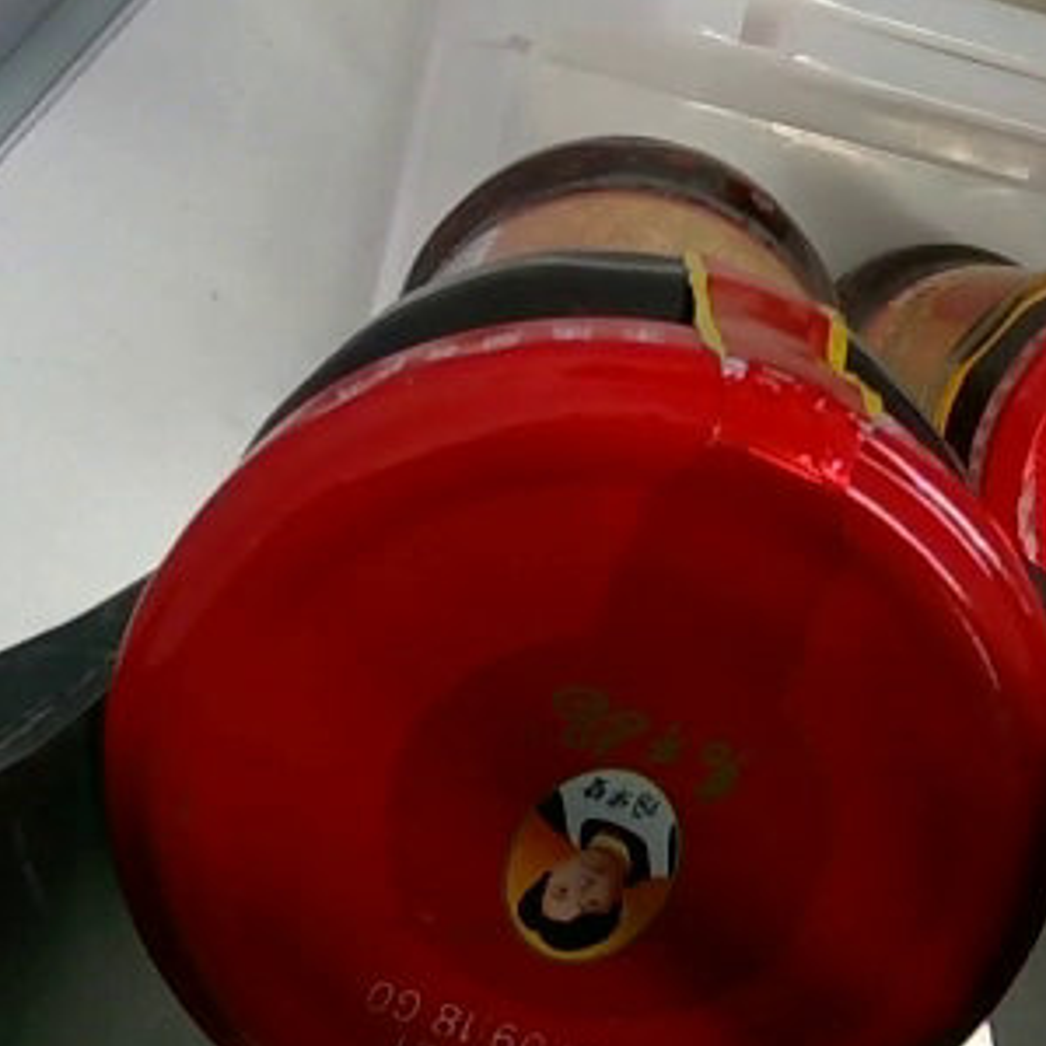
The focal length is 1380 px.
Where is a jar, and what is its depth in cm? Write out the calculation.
Position in the image: (540, 848)
Opposite edges: (212, 1038), (949, 464)
Size in pixels = √((949 - 212)² + (1038 - 464)²) = 934 px
Actual size ≈ 6.3 cm
Depth = focal length × actual size / size in pixels = 1380 × 6.3 / 934 = 9.3 cm
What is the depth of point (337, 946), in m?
0.091
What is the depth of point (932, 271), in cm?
28.1
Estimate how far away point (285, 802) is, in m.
0.089
